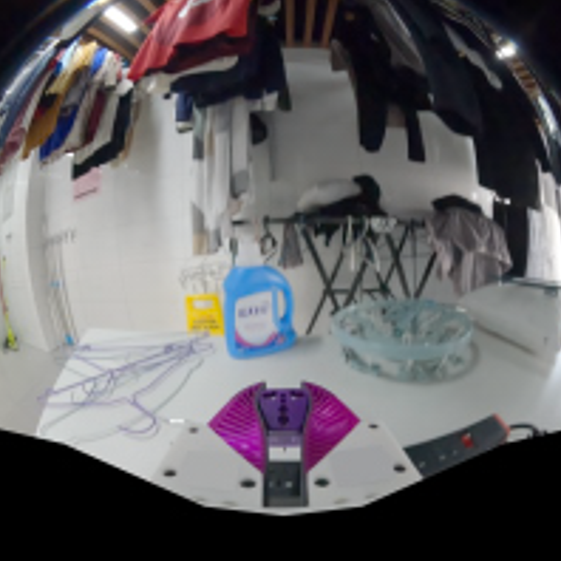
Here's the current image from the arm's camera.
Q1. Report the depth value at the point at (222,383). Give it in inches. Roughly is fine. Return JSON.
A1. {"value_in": 16}

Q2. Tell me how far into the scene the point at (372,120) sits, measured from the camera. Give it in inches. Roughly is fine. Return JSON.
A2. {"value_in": 35}

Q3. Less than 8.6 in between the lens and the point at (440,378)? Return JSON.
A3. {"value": false}

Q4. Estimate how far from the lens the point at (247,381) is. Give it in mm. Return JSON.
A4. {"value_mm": 414}

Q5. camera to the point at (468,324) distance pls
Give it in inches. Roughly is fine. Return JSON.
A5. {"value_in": 16}

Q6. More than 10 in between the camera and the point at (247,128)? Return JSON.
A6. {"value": true}

